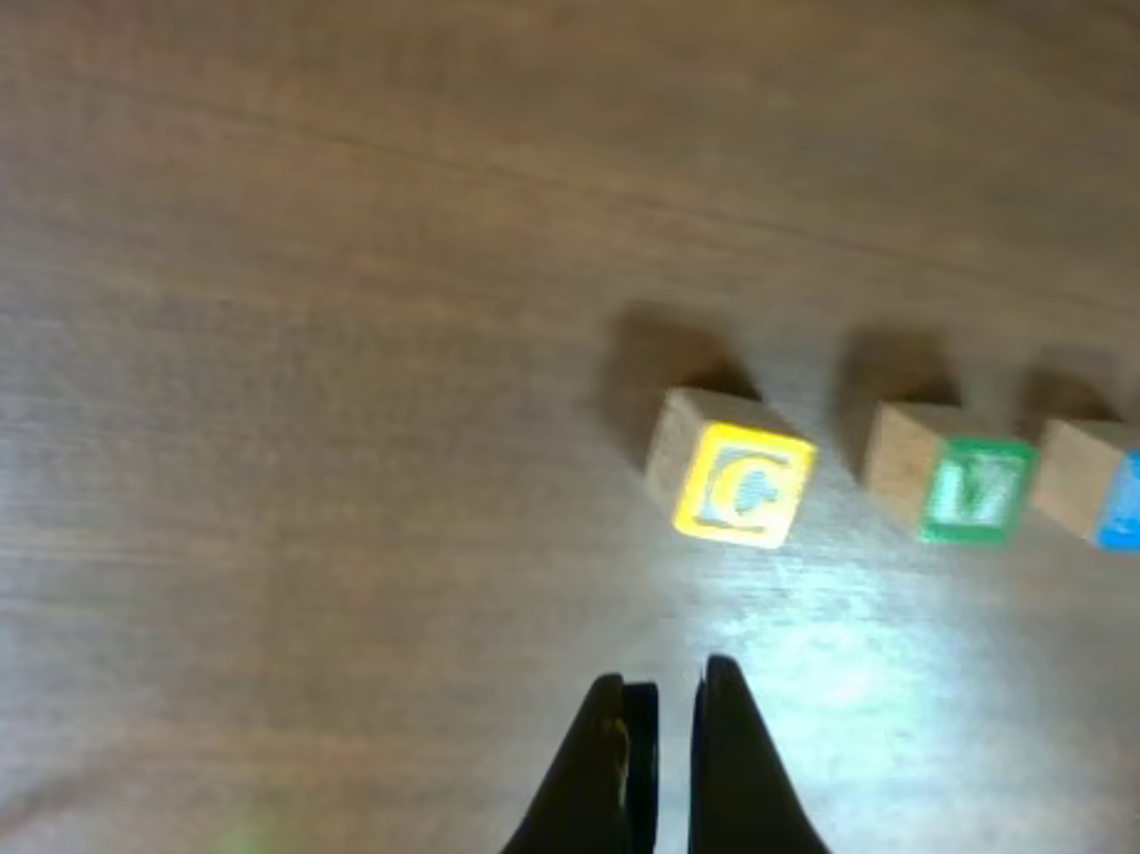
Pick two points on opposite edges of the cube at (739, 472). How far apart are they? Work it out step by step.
True size ≈ 4.2 cm
Edge pixels: (653, 448), (803, 491)
Size in pixels = √((803 - 653)² + (491 - 448)²) = 156 px
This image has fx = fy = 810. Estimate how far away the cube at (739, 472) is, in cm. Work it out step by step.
Distance from the camera = focal length × true size / size in pixels = 810 × 4.2 / 156 = 21.8 cm
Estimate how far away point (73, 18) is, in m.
0.160
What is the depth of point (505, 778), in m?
0.253
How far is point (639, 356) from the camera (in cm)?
21.4
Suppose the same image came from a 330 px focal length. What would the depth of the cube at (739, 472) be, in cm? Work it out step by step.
Distance from the camera = focal length × true size / size in pixels = 330 × 4.2 / 156 = 8.9 cm
